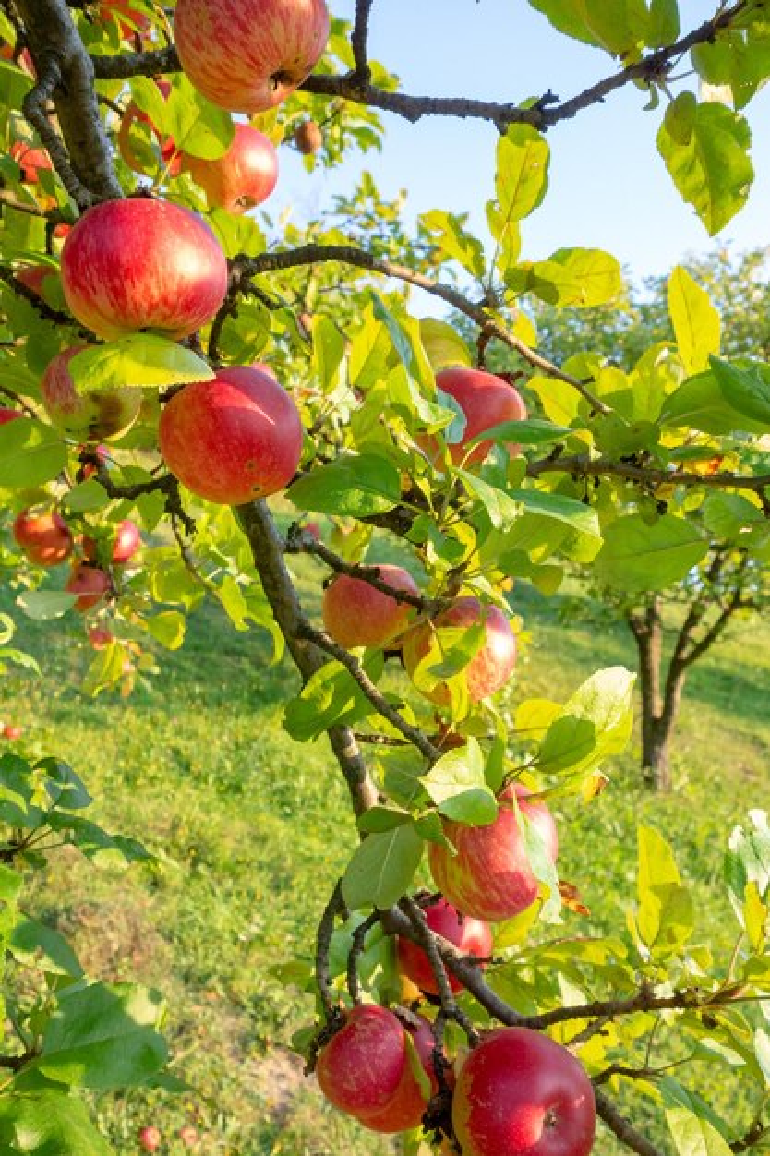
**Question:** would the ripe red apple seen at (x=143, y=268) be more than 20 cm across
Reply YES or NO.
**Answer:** NO

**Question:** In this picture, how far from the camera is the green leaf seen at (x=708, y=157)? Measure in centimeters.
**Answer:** ~68.6 cm

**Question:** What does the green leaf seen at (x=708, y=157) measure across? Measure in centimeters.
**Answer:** ~4.3 cm

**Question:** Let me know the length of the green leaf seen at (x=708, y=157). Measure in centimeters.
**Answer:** ~6.8 cm

